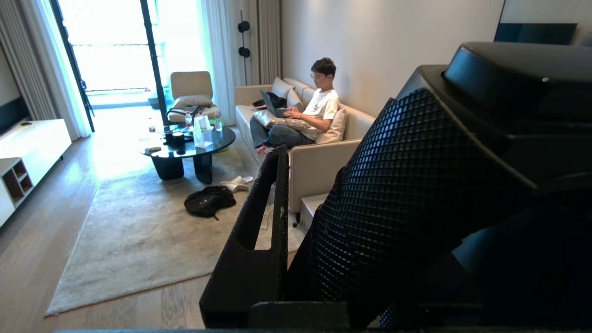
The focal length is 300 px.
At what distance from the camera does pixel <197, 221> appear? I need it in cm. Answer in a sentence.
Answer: Pixel <197, 221> has a depth from the camera of 228.3 cm.
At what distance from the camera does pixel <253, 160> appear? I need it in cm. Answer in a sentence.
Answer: Pixel <253, 160> has a depth from the camera of 315.8 cm.
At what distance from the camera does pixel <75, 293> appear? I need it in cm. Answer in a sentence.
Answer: Pixel <75, 293> has a depth from the camera of 171.5 cm.
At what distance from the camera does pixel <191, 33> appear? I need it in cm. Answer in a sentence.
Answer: Pixel <191, 33> has a depth from the camera of 364.2 cm.
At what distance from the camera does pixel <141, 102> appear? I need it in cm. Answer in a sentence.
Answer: Pixel <141, 102> has a depth from the camera of 414.1 cm.
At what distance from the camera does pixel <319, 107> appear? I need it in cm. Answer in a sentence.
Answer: Pixel <319, 107> has a depth from the camera of 261.1 cm.
